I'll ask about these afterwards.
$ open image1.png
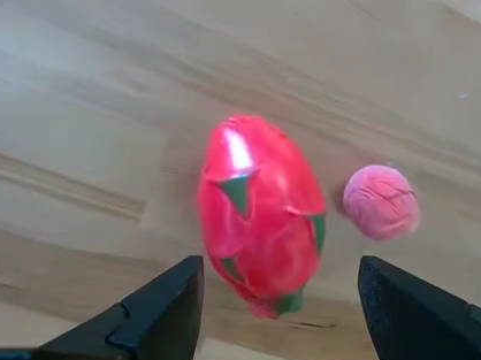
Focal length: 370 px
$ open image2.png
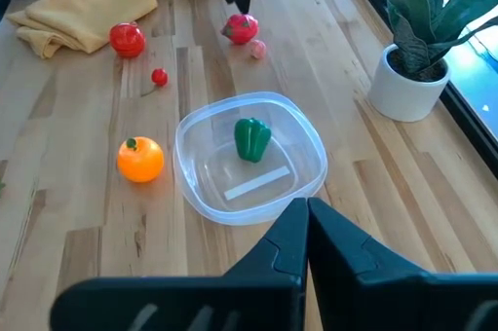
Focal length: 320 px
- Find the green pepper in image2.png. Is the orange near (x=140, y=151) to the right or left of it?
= left
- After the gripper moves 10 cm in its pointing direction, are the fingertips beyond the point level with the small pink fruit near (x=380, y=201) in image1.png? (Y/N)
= Y
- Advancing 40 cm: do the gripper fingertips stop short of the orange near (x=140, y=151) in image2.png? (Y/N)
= N
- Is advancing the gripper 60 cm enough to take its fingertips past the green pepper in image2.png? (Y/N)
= Y
